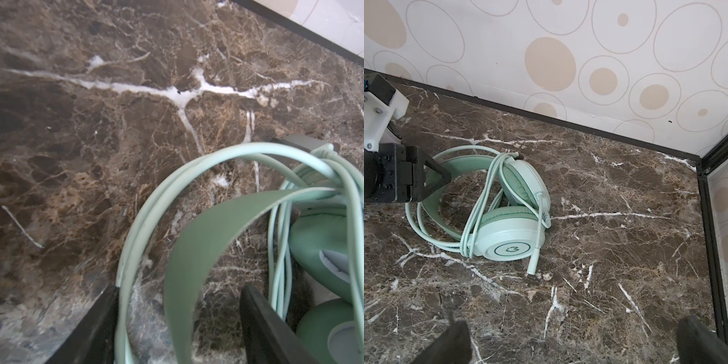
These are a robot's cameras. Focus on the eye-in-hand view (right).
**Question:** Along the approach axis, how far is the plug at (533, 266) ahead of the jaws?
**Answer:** 21.0cm

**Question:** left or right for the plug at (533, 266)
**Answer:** left

